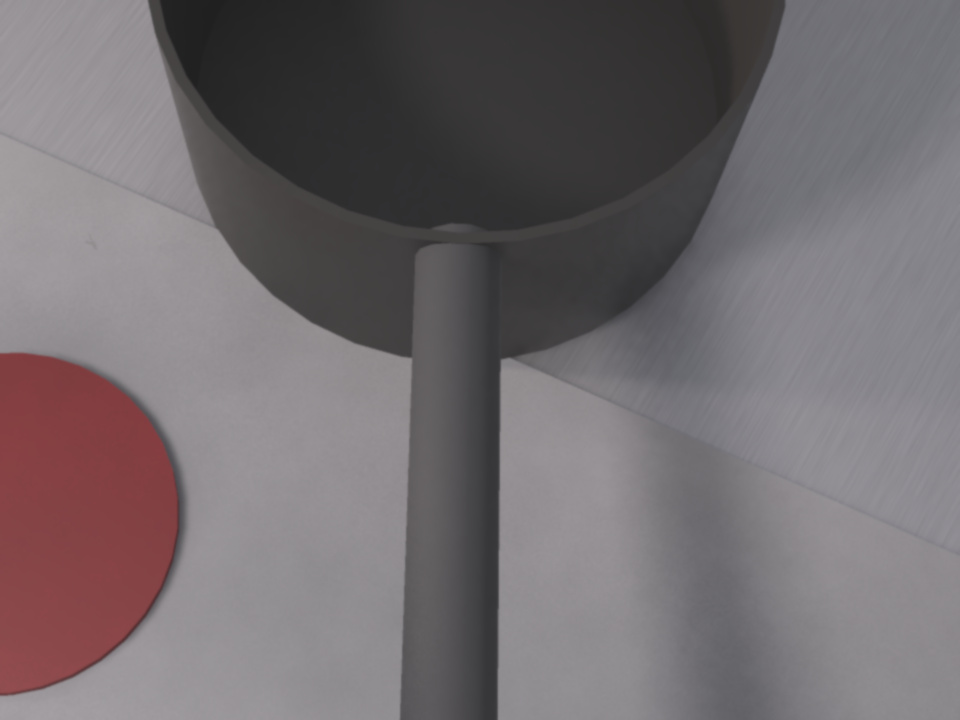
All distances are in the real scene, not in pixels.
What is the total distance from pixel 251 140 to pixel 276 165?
11 millimetres

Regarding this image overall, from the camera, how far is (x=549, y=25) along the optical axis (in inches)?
25.18

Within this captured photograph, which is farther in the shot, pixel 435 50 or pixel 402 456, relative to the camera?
pixel 435 50

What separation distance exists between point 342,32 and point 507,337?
0.385ft

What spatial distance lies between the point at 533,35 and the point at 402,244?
0.143m

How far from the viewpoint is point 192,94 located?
1.726 ft

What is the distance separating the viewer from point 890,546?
591 mm

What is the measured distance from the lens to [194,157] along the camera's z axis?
580 mm

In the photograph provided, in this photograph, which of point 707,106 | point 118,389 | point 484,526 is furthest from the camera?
point 707,106

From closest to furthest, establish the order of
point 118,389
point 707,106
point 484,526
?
point 484,526
point 118,389
point 707,106

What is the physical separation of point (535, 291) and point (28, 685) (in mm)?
175

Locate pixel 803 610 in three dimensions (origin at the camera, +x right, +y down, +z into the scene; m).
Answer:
(0.091, 0.071, 0.584)

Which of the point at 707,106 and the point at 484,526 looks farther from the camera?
the point at 707,106

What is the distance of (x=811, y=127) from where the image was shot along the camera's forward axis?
2.091 feet

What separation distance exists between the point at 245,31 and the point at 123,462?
14.2 cm

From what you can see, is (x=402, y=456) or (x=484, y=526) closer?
(x=484, y=526)

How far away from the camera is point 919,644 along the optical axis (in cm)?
58.2

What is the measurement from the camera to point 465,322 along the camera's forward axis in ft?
1.652

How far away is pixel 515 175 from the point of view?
0.622 meters

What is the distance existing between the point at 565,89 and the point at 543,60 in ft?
0.039

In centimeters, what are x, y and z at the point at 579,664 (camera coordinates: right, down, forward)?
(2.8, 8.5, 57.6)

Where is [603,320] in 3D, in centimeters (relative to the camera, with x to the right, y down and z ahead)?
(3.6, -1.2, 60.7)

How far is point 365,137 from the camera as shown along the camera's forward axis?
62.4 cm
